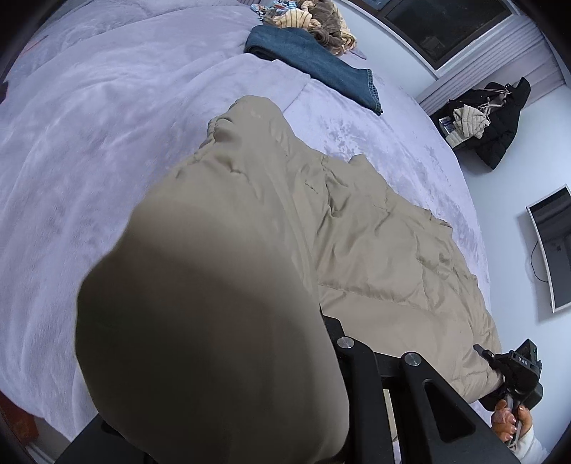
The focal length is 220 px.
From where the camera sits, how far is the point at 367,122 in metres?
0.450

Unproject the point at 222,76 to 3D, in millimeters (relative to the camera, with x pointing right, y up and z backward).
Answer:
(-99, 256, -254)

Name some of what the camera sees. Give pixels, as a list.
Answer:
- lavender bed [89,142]

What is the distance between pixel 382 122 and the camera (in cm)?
51.2

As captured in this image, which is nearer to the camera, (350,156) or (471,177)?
(350,156)

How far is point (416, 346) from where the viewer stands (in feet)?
0.612

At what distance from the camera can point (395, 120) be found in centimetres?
61.8

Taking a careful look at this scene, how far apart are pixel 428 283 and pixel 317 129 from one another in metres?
0.294

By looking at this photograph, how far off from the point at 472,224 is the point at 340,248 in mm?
797

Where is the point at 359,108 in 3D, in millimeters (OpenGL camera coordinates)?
(187, 357, -476)

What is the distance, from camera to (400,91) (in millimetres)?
934

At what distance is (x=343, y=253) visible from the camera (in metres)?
0.191

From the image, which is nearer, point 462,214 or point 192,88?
point 192,88

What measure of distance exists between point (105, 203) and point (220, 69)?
272 mm

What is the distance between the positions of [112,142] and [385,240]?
1.020 ft

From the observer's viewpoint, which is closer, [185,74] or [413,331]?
[413,331]

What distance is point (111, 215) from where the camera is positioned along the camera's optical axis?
143mm

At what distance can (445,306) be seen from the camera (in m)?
0.246
